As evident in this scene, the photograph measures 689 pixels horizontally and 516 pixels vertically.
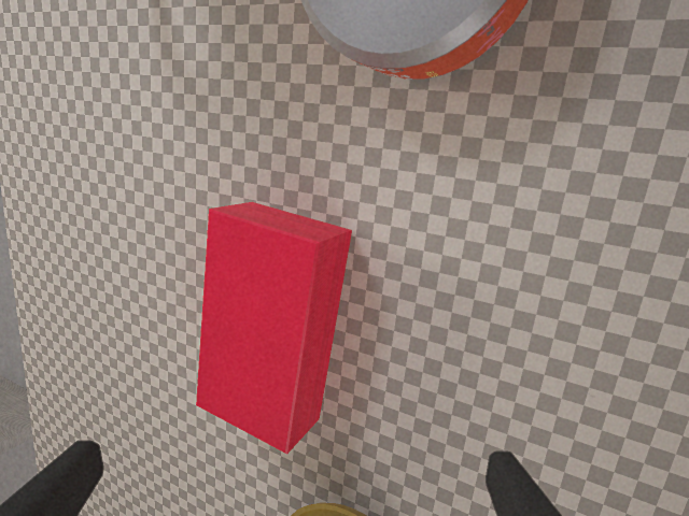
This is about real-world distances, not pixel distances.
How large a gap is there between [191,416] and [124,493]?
0.13 metres

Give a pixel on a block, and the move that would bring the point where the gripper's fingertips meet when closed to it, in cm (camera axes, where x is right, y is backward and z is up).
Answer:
[268,318], offset (-2.2, -8.7, 2.5)

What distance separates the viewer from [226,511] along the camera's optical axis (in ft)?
0.97

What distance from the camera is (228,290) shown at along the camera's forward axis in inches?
8.05

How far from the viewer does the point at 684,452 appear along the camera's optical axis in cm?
16.5

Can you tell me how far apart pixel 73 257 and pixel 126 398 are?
0.11 metres

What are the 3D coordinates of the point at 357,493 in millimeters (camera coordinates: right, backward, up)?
(7, -240, -132)

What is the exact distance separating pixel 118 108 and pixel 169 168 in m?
0.05

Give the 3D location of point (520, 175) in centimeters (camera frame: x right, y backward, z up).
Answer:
(6.9, -17.0, 3.2)

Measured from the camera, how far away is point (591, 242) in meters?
0.16

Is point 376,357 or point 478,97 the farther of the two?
point 376,357

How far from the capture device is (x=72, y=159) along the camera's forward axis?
28.7 centimetres

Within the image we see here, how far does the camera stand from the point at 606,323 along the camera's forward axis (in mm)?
167

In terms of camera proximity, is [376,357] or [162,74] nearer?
[376,357]

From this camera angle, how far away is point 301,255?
0.18m

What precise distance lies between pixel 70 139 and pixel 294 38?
180mm

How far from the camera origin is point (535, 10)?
6.13 inches
